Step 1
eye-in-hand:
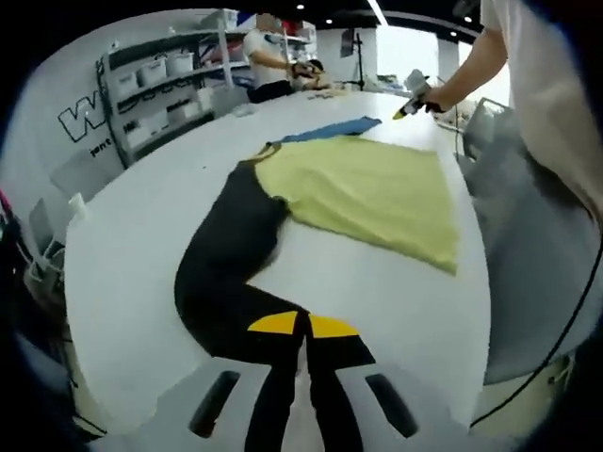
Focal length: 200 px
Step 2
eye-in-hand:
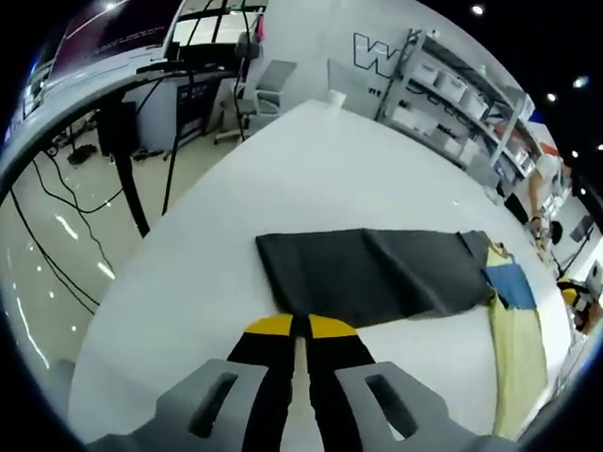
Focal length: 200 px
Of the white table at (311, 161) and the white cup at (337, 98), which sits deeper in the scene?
the white cup

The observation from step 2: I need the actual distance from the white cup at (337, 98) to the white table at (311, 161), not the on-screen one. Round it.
0.54 meters

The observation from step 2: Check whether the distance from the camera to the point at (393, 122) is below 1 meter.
no

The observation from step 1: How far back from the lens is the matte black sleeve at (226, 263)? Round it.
0.20 meters

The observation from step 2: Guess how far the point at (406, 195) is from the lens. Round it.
0.31 meters

